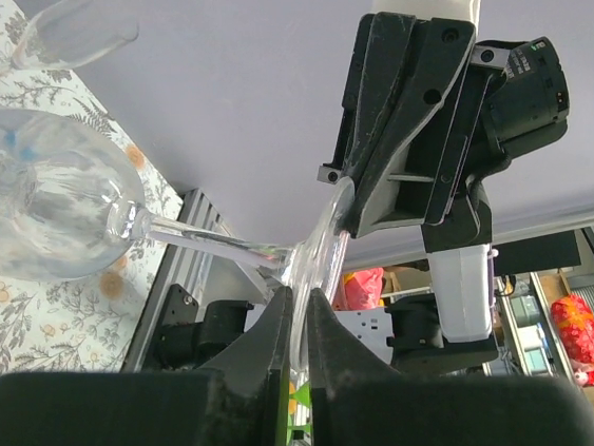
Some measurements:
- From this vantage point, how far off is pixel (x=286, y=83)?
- I'd estimate 64.0 centimetres.
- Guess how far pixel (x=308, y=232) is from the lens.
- I'd estimate 88.0 centimetres.
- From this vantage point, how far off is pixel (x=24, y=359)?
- Somewhere near 42.6 centimetres.
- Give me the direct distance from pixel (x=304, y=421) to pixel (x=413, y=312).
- I get 61.6 centimetres.
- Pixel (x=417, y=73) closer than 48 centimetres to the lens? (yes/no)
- yes
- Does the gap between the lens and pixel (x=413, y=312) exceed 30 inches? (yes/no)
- no
